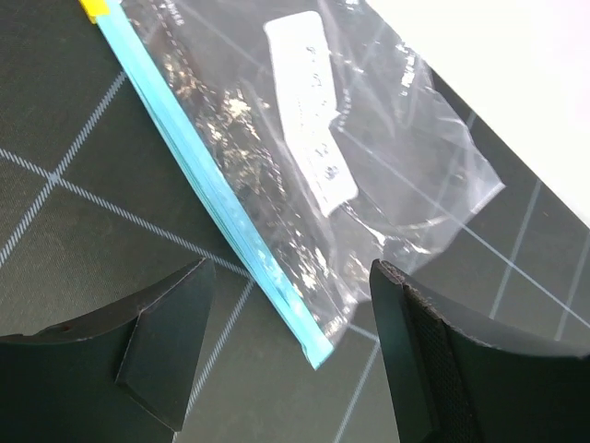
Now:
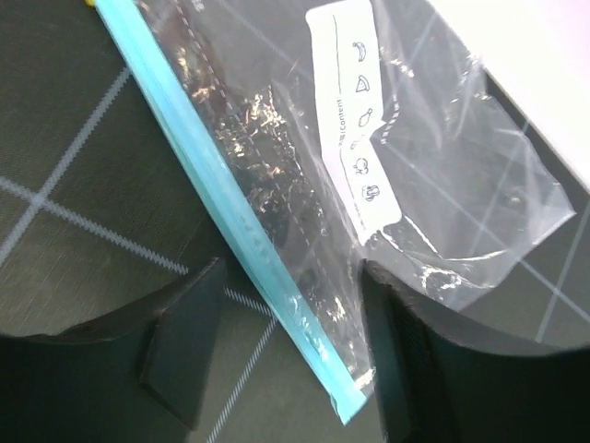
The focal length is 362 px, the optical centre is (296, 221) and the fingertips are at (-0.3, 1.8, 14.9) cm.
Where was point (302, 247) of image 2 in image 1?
[273, 217]
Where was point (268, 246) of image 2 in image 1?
[244, 216]
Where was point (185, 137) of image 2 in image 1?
[173, 128]
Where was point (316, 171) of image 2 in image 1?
[282, 154]
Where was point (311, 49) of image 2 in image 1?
[270, 52]
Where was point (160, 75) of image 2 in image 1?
[150, 76]
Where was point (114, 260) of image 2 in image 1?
[116, 228]
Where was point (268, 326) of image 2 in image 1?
[246, 286]
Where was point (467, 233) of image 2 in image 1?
[418, 206]
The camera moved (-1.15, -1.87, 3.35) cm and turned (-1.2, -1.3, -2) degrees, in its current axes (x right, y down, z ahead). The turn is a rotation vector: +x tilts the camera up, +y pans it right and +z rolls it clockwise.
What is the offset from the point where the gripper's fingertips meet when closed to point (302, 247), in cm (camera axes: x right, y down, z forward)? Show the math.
In image 1: (273, 217)
Lens distortion: small
With the camera's turn undone = (273, 217) rotated by (1.2, 1.3, 2) degrees = (282, 209)
Parallax in y = 209 - 247 = -38 px
Pixels from centre = 209 - 221 = -12 px
Depth = (focal length × move down - pixels from centre × move ahead) / parallax = (362 × (-1.87) - (-12) × 3.35) / (-38) = (-676.94 - (-40.2)) / (-38) = -636.74 / (-38) = 16.8 cm
Right of the camera = (x - centre x) × depth / focal length = (302 - 296) × 16.8 / 362 = 0.3 cm
Down from the camera = (y - centre y) × depth / focal length = (247 - 221) × 16.8 / 362 = 1.2 cm
Offset = (right, down, depth) - fingertips = (0.3, 1.2, 16.8) - (-0.3, 1.8, 14.9) = (0.6, -0.6, 1.9) cm
If I closed now, would that point be between the fingertips? no
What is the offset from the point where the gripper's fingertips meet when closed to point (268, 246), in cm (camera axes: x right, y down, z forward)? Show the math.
In image 1: (244, 216)
Lens distortion: small
With the camera's turn undone = (244, 216) rotated by (1.2, 1.3, 2) degrees = (253, 207)
Parallax in y = 207 - 246 = -39 px
Pixels from centre = 207 - 221 = -14 px
Depth = (focal length × move down - pixels from centre × move ahead) / parallax = (362 × (-1.87) - (-14) × 3.35) / (-39) = (-676.94 - (-46.9)) / (-39) = -630.04 / (-39) = 16.2 cm
Right of the camera = (x - centre x) × depth / focal length = (268 - 296) × 16.2 / 362 = -1.3 cm
Down from the camera = (y - centre y) × depth / focal length = (246 - 221) × 16.2 / 362 = 1.1 cm
Offset = (right, down, depth) - fingertips = (-1.3, 1.1, 16.2) - (-0.3, 1.8, 14.9) = (-1.0, -0.7, 1.3) cm
If I closed now, would that point be between the fingertips? maybe
